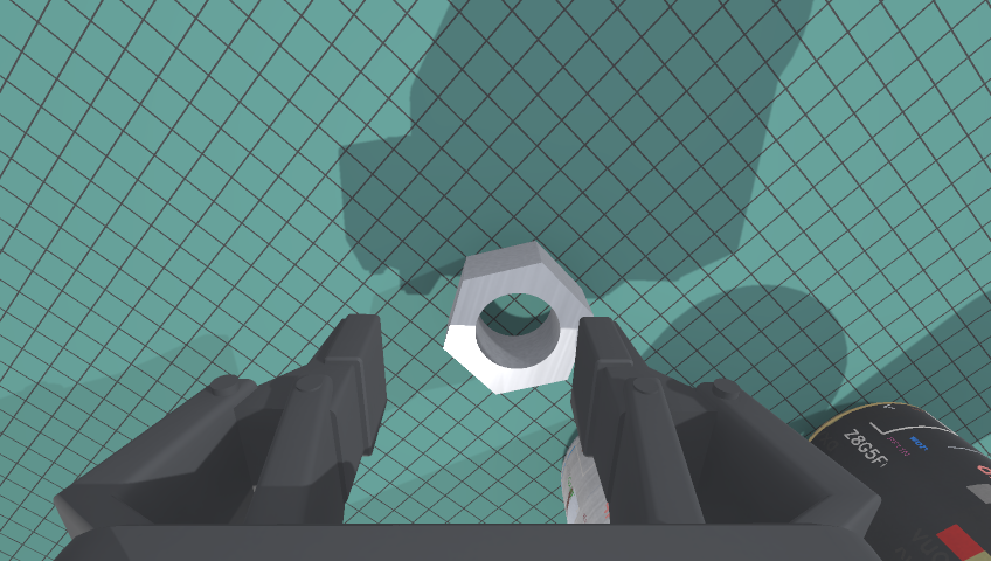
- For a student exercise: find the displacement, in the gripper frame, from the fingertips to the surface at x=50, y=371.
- The fingertips need to go 14.8 cm to the left, 2.9 cm down and 4.0 cm forward.
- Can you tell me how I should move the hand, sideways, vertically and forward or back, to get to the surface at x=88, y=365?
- 13.5 cm to the left, 2.6 cm down and 4.0 cm forward to get there.
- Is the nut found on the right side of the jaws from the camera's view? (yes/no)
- Yes
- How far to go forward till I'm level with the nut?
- Roughly 2.8 cm.
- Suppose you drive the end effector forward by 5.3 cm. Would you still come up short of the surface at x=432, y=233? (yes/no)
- No
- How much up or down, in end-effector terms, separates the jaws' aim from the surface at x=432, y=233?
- Roughly 2.0 cm up.
